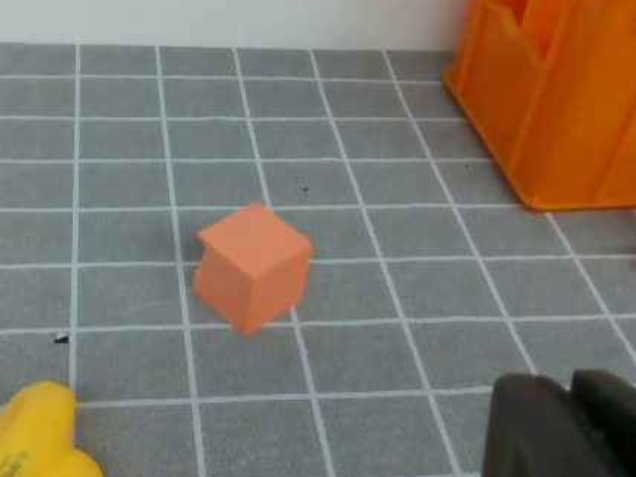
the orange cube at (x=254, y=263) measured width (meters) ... 0.054
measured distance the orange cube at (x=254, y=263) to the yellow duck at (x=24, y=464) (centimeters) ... 13.0
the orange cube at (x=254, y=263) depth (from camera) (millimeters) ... 377
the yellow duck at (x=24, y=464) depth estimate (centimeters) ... 29.6
